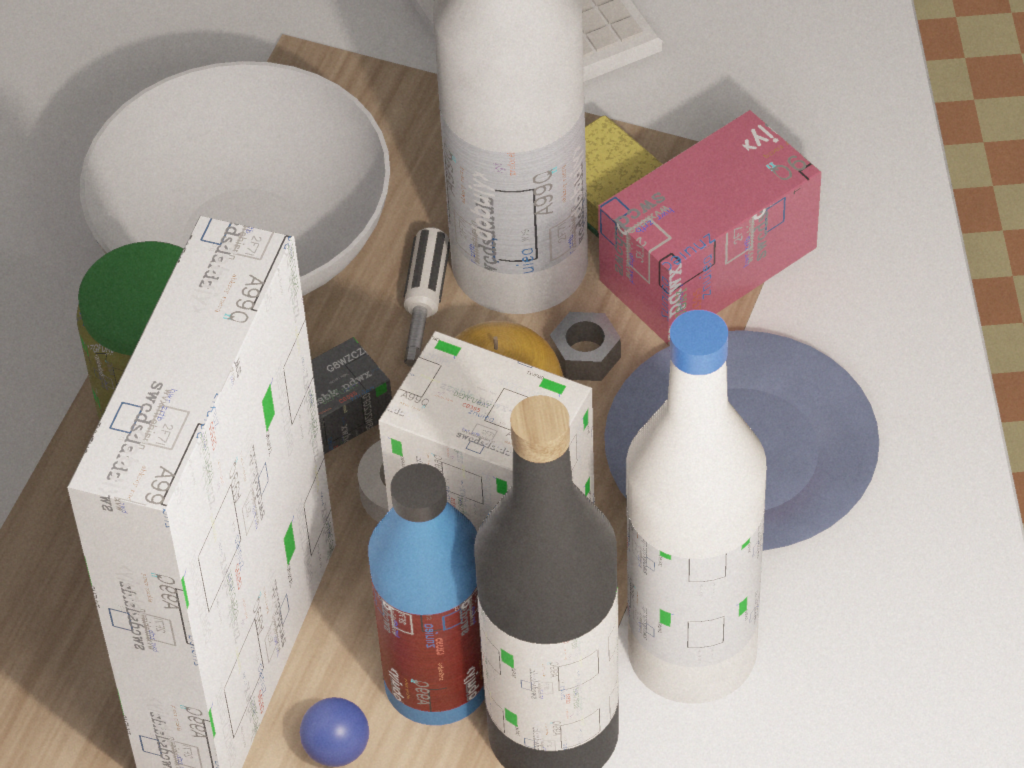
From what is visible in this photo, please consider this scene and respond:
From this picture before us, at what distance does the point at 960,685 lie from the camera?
1.88m

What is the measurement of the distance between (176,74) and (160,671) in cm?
50.6

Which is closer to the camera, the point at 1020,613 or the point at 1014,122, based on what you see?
the point at 1020,613

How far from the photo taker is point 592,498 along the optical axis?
187.0 cm

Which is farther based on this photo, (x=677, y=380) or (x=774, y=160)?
(x=774, y=160)

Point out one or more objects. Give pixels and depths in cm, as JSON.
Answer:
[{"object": "screwdriver", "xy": [424, 285], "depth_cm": 203.8}, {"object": "bowl", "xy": [240, 163], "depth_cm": 212.3}]

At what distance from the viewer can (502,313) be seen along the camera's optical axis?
6.728 feet

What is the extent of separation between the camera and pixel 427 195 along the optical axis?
2.11 m

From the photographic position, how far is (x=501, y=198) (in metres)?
1.96

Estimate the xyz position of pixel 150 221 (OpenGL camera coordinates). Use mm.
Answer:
(-235, 106, -2092)

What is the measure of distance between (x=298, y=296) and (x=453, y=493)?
147 mm

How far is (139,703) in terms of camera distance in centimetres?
177.8

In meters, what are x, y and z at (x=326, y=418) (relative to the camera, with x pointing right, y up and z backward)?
(-0.113, -0.021, -1.962)

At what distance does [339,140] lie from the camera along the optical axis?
2.10 meters

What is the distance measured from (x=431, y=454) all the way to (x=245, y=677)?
16.9 centimetres

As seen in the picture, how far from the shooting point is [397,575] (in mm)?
1757

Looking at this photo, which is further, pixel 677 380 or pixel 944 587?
pixel 944 587

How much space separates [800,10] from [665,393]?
0.35 meters
